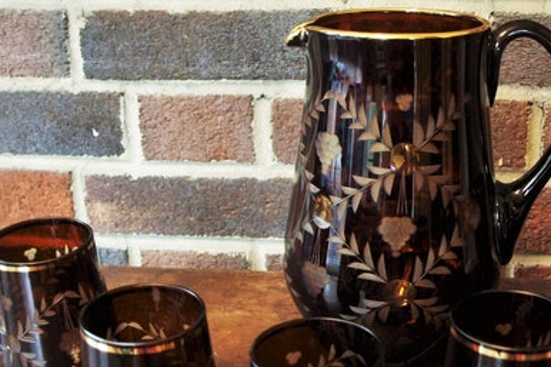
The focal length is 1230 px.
From the viewpoint of this photo, the pitcher body is 70.9 centimeters away.
The distance from the point at (7, 296) to the pitcher body at (406, 173) is 24.2 centimeters.
The distance between the camera and the point at (233, 160) comes out to 99.3 centimeters.
The estimated depth of the point at (483, 250) from the camera is 74.5 centimeters.
The estimated depth of the point at (7, 296) from the camera is 71.1 centimeters.
Measured from the camera, the point at (428, 102) is 70.3 centimeters away.
The point at (483, 250) lies at a distance from the point at (428, 102) of about 10.0 centimeters.
